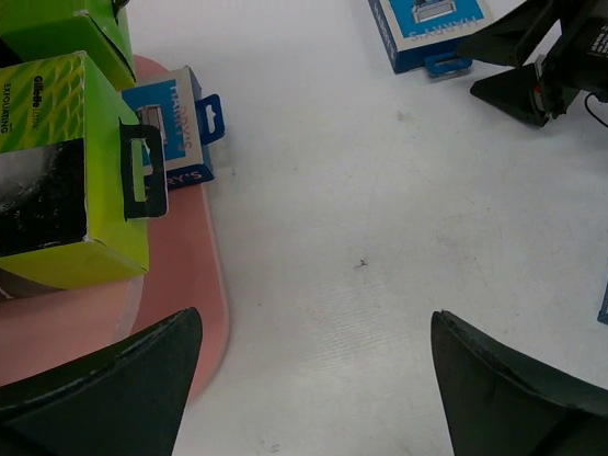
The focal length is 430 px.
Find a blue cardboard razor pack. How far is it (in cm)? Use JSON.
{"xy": [167, 101], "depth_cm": 41.2}
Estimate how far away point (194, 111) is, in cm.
40.7
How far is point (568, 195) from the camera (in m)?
0.43
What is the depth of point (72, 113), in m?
0.19
